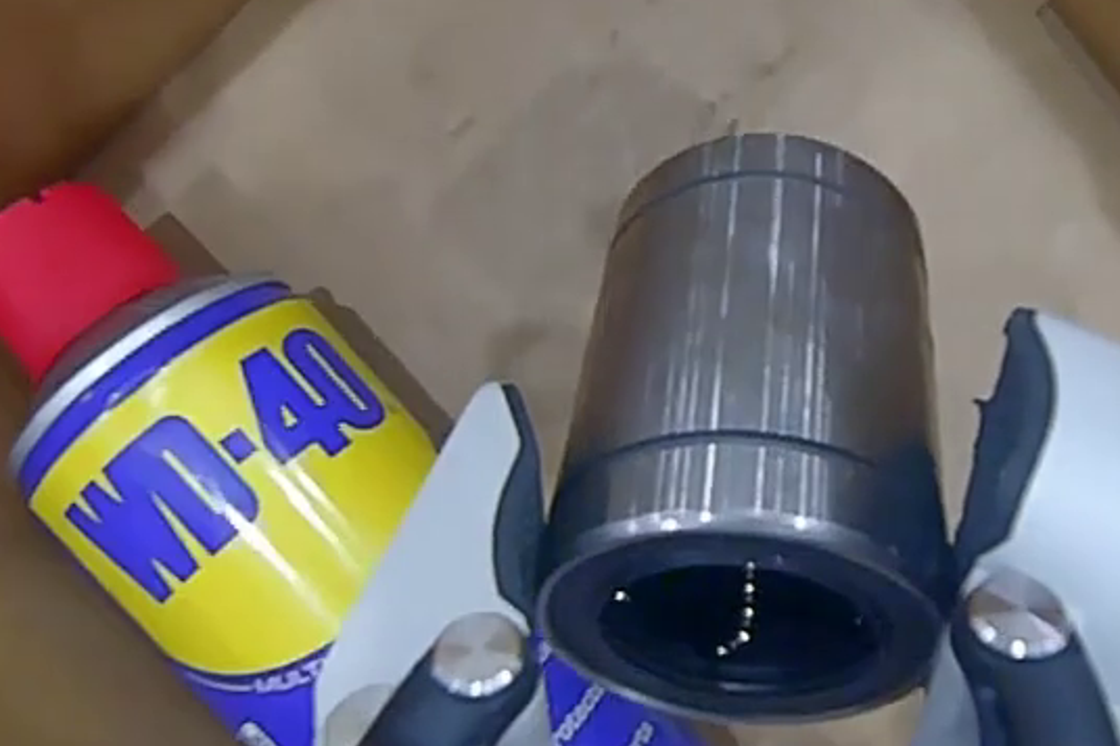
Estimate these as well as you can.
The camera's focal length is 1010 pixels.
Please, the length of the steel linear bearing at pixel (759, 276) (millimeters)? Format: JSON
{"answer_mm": 73}

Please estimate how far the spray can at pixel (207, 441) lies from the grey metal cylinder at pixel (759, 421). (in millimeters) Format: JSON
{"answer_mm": 110}

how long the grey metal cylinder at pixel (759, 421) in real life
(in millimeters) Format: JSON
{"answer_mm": 73}

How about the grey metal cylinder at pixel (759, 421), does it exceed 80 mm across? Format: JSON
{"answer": false}

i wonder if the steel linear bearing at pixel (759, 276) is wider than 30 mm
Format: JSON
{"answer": true}

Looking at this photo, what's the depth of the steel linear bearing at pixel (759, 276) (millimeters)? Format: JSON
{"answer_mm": 116}

